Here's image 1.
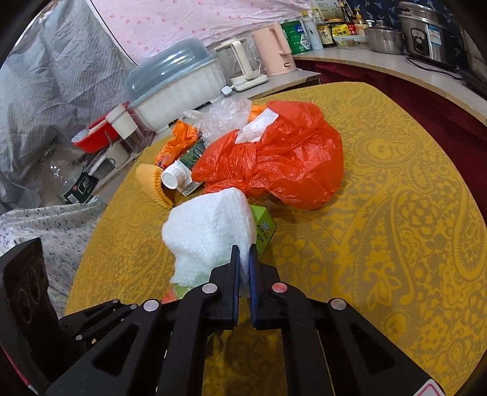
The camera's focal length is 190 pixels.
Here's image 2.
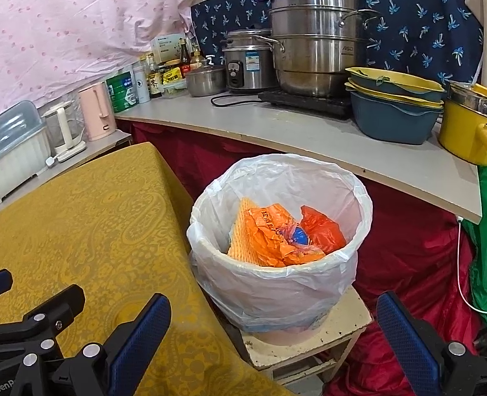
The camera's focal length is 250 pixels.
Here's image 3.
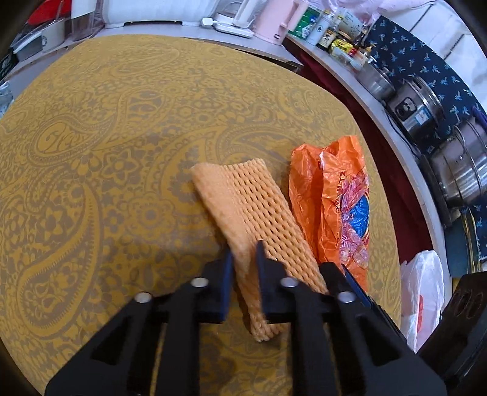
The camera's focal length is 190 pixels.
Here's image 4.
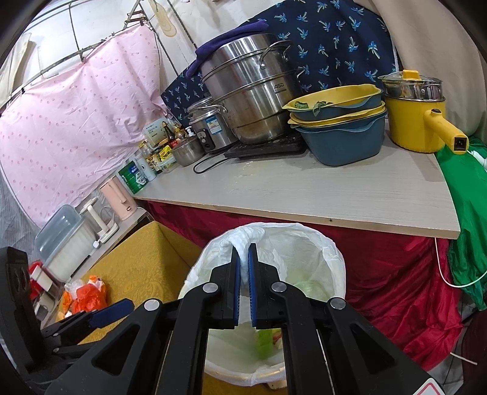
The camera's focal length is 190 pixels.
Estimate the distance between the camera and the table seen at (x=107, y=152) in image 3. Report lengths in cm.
~12 cm
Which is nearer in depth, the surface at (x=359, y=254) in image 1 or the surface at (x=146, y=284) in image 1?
the surface at (x=359, y=254) in image 1
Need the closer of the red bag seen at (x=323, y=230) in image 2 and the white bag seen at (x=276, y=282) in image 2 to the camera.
the white bag
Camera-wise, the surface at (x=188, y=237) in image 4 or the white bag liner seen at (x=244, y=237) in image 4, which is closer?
the white bag liner seen at (x=244, y=237) in image 4
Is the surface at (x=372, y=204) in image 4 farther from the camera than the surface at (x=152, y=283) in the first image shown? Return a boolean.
true
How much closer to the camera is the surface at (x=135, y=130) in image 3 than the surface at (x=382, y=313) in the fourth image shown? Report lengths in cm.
28 cm
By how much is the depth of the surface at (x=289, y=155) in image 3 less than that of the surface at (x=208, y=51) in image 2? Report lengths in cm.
113 cm
